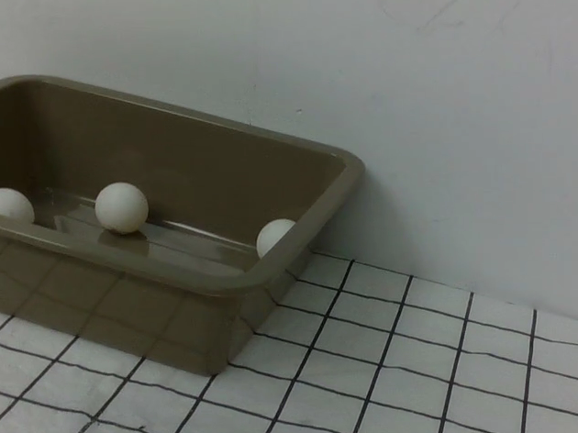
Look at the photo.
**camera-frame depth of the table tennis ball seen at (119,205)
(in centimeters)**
64.3 cm

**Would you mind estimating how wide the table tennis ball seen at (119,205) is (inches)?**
1.6 in

